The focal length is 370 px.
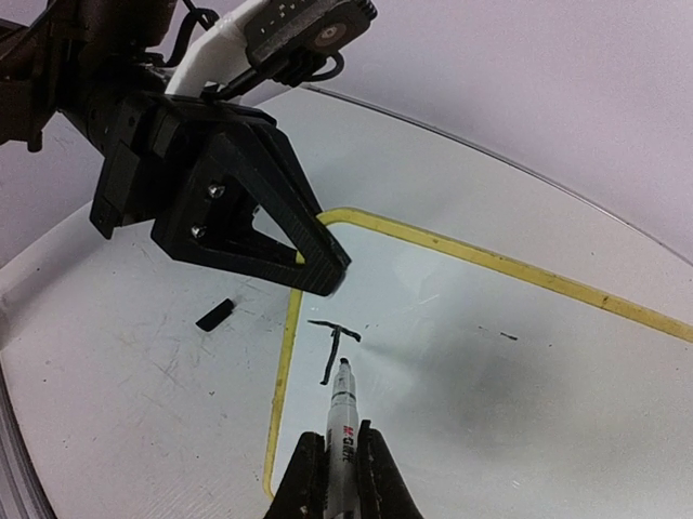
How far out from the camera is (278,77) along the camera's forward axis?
0.143 m

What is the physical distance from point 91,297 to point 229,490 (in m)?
0.287

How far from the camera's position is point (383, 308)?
0.512 ft

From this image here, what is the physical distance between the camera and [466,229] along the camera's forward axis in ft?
1.381

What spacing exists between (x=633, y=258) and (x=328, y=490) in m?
0.487

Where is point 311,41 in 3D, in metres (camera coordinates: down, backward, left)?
(-0.089, -0.133, 0.011)

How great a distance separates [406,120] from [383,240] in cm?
57.5

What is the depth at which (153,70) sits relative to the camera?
15.6 cm

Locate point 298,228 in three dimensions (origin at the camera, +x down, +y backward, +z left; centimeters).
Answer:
(-1.3, -14.6, 1.6)

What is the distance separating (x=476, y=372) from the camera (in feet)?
0.465

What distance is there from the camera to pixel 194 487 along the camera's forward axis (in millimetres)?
247

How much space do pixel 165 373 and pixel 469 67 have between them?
58.2cm

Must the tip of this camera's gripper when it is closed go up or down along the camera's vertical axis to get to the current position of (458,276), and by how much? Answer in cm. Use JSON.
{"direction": "up", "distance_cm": 4.5}

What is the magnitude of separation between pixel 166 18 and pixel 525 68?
1.581 ft

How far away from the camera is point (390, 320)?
0.156 metres

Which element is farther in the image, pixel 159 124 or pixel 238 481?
pixel 238 481

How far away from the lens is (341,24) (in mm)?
131

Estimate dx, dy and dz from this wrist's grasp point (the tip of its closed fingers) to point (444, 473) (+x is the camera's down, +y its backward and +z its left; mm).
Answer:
(51, -60, -49)

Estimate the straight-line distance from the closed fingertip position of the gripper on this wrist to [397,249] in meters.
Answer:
0.080

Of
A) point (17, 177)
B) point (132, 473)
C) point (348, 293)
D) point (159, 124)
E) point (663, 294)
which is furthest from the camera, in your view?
point (17, 177)

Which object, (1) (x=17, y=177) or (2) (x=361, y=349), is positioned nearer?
(2) (x=361, y=349)

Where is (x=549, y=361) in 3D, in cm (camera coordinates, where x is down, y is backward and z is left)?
(4.0, -12.7, -8.3)

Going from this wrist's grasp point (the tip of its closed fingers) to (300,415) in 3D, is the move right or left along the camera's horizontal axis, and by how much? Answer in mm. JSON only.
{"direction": "left", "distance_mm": 23}

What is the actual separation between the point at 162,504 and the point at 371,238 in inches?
10.71

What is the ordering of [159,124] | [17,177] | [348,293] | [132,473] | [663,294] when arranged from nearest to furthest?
[159,124]
[348,293]
[132,473]
[663,294]
[17,177]

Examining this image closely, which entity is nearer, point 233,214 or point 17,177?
point 233,214

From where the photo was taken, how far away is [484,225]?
423 millimetres
